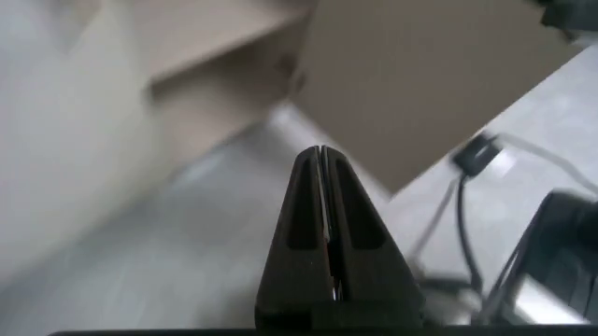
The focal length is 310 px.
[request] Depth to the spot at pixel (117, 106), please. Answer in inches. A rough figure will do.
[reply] 17 inches
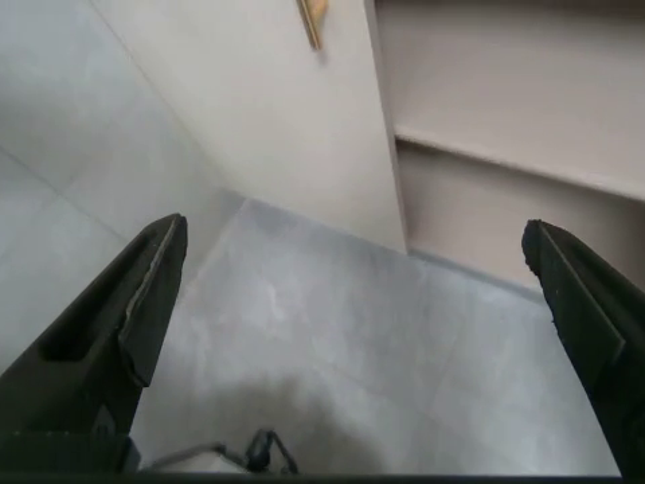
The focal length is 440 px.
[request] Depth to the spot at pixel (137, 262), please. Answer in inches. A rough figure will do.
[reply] 4 inches
